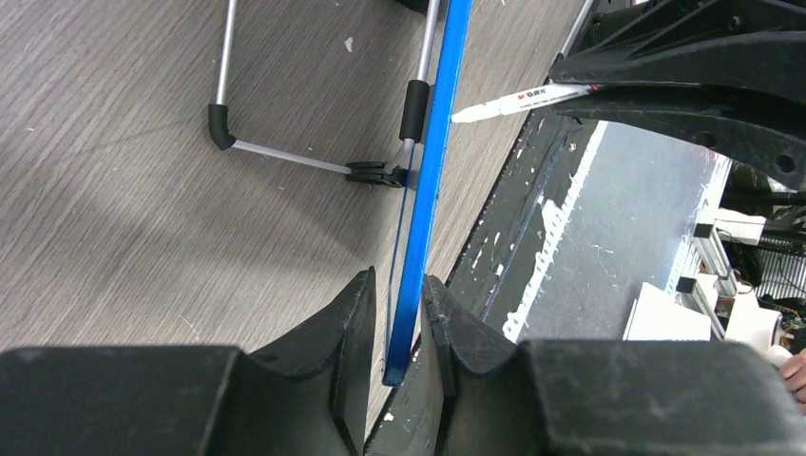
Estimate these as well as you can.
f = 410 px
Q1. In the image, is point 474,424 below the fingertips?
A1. yes

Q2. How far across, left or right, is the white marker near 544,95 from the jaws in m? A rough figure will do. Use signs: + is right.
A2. 0.08

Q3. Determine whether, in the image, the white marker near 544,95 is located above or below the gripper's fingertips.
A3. above

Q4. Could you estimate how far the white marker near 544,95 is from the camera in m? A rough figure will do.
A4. 0.22

